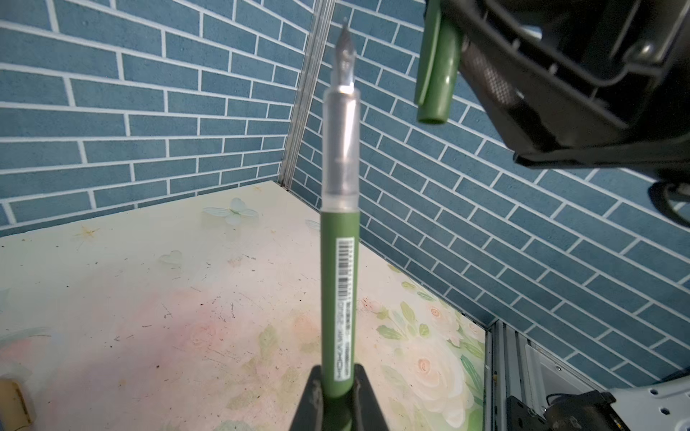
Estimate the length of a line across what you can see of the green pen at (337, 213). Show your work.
Physical size: about 1.1 cm
Edge pixels: (320, 213), (359, 213)
Apparent size = 359 - 320 = 39 px
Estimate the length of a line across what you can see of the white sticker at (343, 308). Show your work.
Physical size: about 4.4 cm
Edge pixels: (342, 381), (345, 238)
Apparent size = sqrt((345 - 342)^2 + (381 - 238)^2) = 143 px
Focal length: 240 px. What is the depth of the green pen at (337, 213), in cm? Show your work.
Depth = focal length * physical size / apparent size = 240 * 1.1 / 39 = 6.8 cm
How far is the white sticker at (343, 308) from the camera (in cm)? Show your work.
Depth = focal length * physical size / apparent size = 240 * 4.4 / 143 = 7.4 cm
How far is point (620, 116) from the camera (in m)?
0.080
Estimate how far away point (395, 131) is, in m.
0.603
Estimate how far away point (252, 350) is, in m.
0.349
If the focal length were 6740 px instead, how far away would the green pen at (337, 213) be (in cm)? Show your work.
Depth = focal length * physical size / apparent size = 6740 * 1.1 / 39 = 190.1 cm
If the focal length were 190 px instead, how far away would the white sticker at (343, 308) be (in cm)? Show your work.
Depth = focal length * physical size / apparent size = 190 * 4.4 / 143 = 5.8 cm
